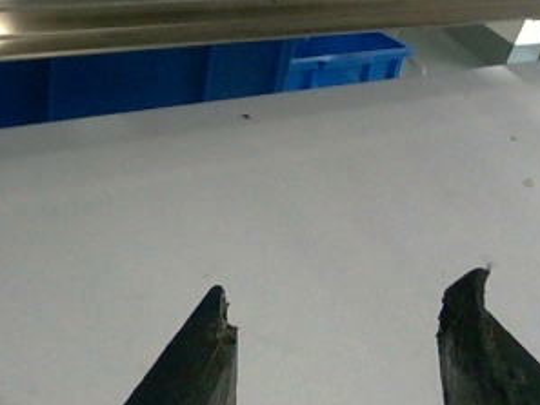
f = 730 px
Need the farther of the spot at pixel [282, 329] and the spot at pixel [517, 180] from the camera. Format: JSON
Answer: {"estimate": "spot at pixel [517, 180]"}
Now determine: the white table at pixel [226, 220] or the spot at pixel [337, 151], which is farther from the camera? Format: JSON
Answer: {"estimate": "spot at pixel [337, 151]"}
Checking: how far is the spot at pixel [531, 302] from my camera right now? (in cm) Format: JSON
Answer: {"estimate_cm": 47.8}
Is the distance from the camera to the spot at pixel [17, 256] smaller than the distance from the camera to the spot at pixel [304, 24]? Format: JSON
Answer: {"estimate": true}
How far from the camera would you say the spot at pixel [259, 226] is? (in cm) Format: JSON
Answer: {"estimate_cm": 48.4}
